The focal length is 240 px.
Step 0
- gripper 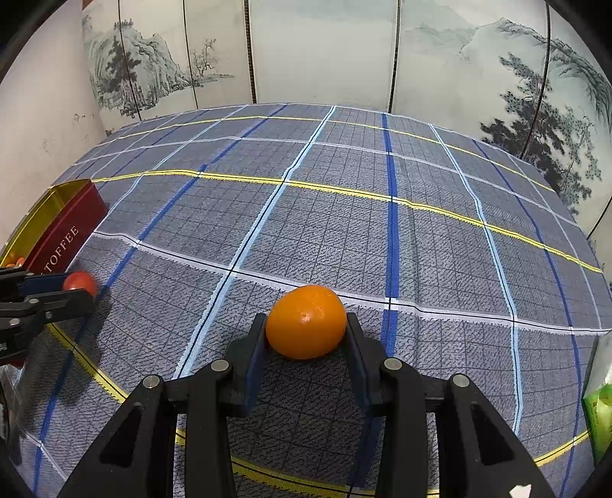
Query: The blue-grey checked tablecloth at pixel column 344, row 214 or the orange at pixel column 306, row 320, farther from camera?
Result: The blue-grey checked tablecloth.
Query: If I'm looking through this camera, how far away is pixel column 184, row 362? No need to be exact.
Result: 4 inches.
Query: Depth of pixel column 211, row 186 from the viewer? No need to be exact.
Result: 9 inches.
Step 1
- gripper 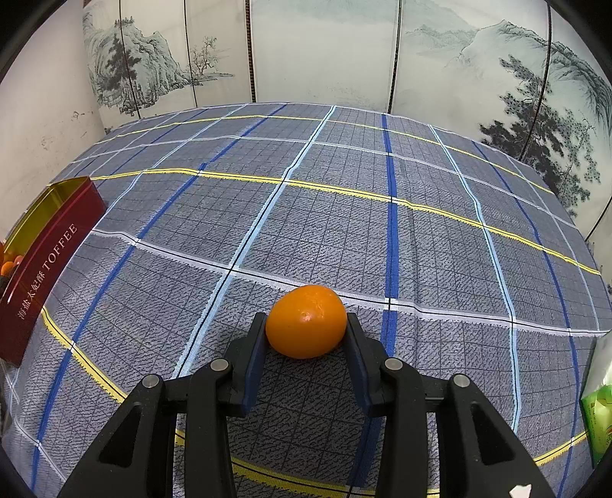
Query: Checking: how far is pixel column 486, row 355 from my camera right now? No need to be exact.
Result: 4 inches.
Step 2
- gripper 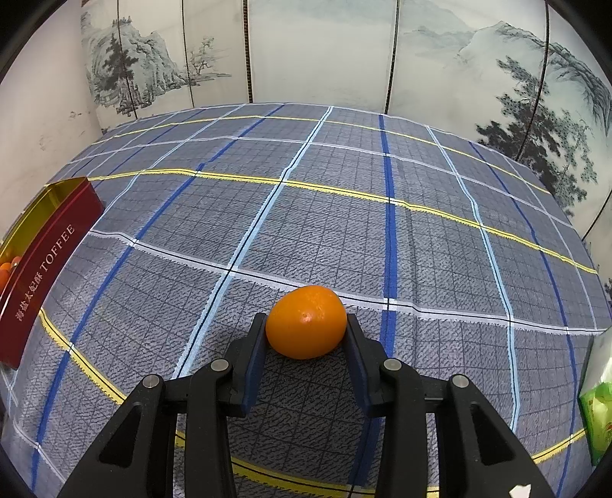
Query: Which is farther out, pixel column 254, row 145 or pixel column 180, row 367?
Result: Pixel column 254, row 145.
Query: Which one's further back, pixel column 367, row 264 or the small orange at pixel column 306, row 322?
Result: Pixel column 367, row 264.
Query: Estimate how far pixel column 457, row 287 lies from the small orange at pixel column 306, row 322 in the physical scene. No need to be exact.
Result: 5 inches.
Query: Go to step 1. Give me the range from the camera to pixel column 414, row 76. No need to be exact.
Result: 20 inches.
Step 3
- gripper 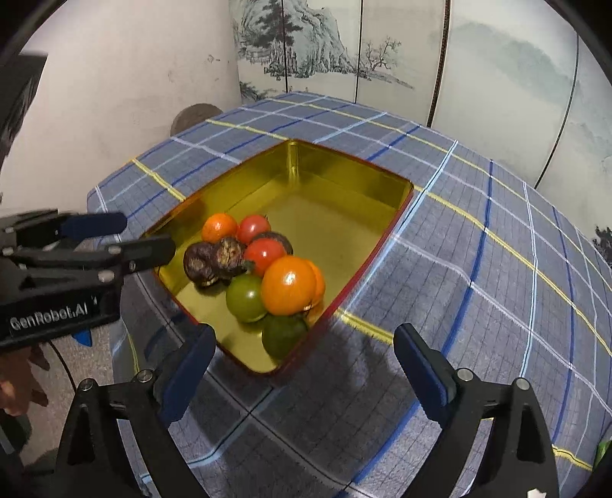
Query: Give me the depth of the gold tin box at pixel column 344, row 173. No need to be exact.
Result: 11 inches.
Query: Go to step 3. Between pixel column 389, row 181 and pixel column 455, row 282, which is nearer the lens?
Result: Pixel column 455, row 282.
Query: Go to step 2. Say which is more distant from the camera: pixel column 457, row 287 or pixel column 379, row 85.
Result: Pixel column 379, row 85.
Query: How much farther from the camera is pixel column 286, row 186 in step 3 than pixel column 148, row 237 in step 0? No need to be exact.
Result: 5 inches.
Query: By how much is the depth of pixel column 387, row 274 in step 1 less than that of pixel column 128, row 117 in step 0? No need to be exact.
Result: 34 inches.
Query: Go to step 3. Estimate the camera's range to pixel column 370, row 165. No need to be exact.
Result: 10 inches.
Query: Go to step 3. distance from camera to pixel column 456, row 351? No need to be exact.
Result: 6 inches.
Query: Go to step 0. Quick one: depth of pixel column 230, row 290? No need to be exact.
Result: 6 inches.
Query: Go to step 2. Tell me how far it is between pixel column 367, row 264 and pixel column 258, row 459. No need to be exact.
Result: 5 inches.
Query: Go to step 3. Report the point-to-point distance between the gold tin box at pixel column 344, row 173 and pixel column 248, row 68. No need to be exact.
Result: 64 inches.
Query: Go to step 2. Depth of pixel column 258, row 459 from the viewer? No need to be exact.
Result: 3 inches.
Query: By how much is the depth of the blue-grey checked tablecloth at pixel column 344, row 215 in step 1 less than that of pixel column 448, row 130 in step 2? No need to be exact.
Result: 15 inches.
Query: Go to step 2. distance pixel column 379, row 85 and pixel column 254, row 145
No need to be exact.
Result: 24 inches.
